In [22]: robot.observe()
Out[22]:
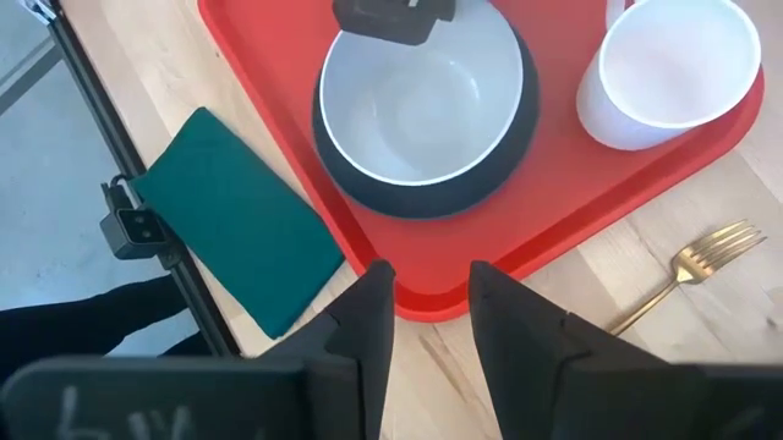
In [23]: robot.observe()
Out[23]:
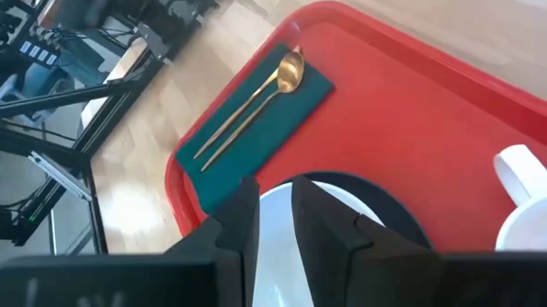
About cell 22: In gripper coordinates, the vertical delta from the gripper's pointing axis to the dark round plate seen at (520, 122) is 0.7 in up.
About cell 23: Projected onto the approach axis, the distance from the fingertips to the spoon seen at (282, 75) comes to 12.1 in.
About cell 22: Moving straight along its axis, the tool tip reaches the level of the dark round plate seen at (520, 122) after 8.8 in.
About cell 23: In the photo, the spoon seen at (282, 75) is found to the right of the gripper.
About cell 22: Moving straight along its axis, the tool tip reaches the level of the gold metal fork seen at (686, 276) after 7.2 in.
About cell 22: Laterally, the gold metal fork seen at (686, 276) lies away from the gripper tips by 8.9 in right.
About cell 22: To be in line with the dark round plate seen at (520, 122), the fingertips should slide 3.6 in right.
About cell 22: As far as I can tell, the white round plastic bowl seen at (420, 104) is 13.5 in from the camera.
